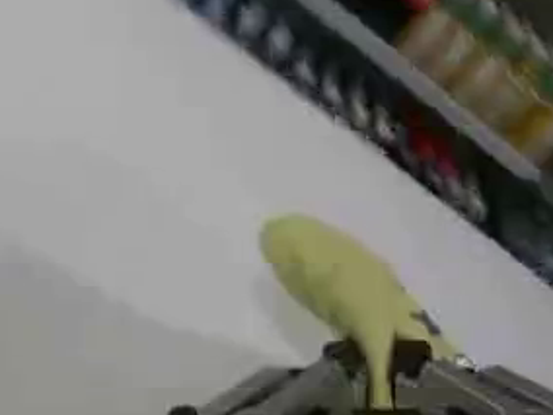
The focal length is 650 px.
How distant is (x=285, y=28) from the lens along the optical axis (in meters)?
1.350

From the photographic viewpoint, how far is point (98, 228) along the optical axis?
31.2 cm

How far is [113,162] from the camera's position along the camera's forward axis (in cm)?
35.3

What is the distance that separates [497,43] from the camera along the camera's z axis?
1262 millimetres

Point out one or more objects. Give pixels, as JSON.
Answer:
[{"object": "lime cloth", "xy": [339, 283]}]

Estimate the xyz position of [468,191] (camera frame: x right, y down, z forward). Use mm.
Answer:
(449, -36, 1464)

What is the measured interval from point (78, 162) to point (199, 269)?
0.267 feet

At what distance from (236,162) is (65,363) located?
0.213 metres

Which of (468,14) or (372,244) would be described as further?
(468,14)

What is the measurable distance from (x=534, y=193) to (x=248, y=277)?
3.786 feet

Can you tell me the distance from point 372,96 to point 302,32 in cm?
21.6

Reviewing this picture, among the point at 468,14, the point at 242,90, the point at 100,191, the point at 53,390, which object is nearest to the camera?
the point at 53,390

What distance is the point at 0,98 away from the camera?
0.333 meters

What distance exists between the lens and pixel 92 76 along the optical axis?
40.0 cm

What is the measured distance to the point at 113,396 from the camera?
9.96 inches

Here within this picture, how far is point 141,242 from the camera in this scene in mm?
323

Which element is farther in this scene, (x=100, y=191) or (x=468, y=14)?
(x=468, y=14)

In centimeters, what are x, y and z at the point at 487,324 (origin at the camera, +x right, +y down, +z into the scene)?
(17.0, 9.4, 50.5)
